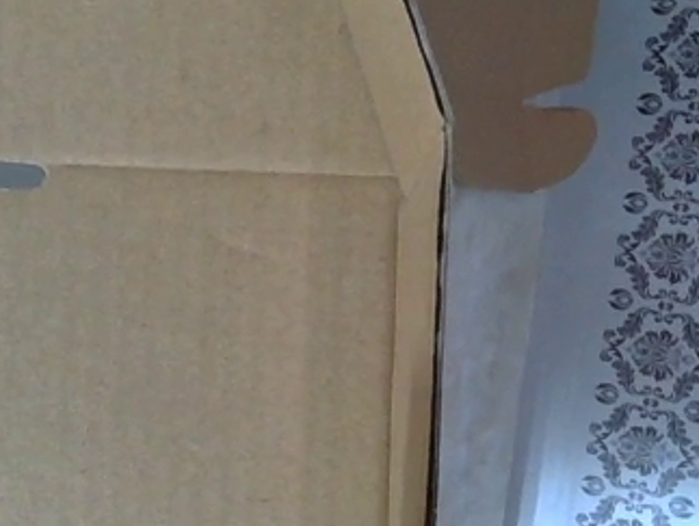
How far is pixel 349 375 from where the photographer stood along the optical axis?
0.133 meters

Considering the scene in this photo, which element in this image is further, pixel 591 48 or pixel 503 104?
pixel 591 48

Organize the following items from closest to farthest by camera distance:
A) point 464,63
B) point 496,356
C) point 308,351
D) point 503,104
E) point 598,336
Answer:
1. point 308,351
2. point 464,63
3. point 503,104
4. point 496,356
5. point 598,336

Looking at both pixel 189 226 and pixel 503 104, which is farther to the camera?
pixel 503 104

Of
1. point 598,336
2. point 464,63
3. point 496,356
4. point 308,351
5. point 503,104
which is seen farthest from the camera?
point 598,336

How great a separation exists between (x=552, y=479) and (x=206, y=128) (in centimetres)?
45.2

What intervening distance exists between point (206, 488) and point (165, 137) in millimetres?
59

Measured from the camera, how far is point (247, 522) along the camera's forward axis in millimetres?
138

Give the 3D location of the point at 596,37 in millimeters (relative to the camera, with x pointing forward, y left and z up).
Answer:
(529, -153, 139)

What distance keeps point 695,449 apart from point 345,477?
1.378ft

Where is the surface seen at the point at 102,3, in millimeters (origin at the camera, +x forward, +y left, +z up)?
(150, 41, 44)

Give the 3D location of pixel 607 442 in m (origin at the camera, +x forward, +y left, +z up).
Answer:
(0.519, -0.162, -0.113)

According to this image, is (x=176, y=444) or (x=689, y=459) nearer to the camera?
(x=176, y=444)

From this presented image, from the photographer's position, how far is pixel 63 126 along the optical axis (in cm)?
15.1

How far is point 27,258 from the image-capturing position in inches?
5.98

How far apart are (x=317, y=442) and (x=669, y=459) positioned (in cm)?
42.3

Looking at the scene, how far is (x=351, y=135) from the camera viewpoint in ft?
0.441

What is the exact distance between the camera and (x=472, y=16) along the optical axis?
394 mm

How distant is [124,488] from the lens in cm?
14.6

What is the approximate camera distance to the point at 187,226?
0.145 meters

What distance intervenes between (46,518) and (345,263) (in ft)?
0.232

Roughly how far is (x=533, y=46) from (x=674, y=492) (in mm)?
275

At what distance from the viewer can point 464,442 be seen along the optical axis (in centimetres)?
45.3
